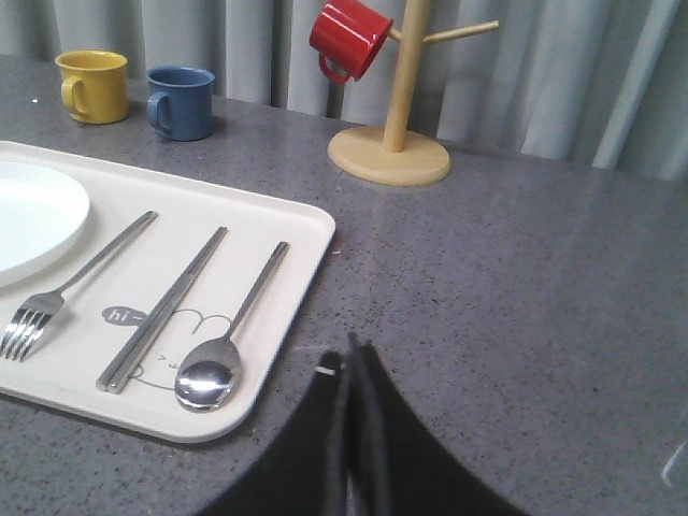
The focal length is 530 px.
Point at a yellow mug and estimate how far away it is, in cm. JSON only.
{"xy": [94, 74], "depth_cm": 60.5}
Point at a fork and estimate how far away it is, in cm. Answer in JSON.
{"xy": [37, 311], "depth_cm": 34.0}
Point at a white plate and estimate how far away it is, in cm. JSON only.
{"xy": [44, 204], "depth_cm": 46.4}
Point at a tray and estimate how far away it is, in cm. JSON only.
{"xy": [105, 305], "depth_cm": 37.4}
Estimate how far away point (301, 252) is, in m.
0.45
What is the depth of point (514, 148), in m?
0.71
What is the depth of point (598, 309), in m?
0.44
